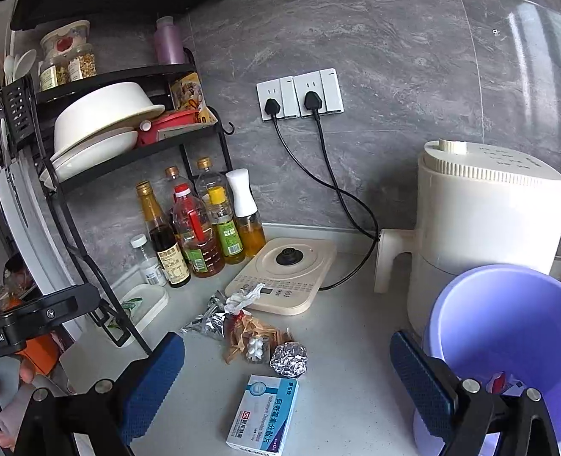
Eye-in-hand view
Input: How far off is point <436, 418> from whoever took this picture? Answer in cm. Number only.
Output: 5.5
Input: How far off is the pill box @ <264, 417> from whoever took this picture? Answer in cm. Number only.
Output: 23.6
Input: How far off is point <158, 268> from whoever took this picture? Answer in cm. Number only.
Output: 55.5
Input: How far off is point <89, 197> from whoever took this picture? Answer in cm. Number only.
Output: 45.2
Input: How far off is point <215, 351> from whoever took this picture? Answer in cm. Number only.
Output: 36.9
Input: How far off is point <270, 243> from whoever took this picture? Answer in cm. Number only.
Output: 60.1
Input: Nearer to camera: point <301, 49>, or point <341, 338>?
Output: point <341, 338>
